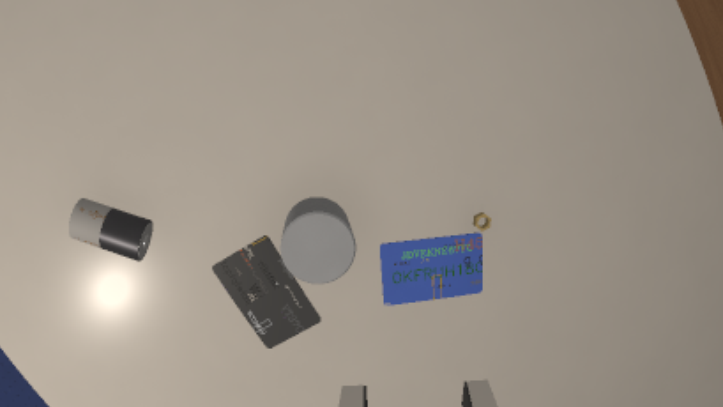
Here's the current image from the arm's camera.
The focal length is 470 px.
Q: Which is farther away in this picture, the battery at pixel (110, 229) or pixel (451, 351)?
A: pixel (451, 351)
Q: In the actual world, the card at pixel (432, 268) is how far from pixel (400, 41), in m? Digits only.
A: 0.182
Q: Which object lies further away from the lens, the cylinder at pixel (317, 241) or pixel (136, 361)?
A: pixel (136, 361)
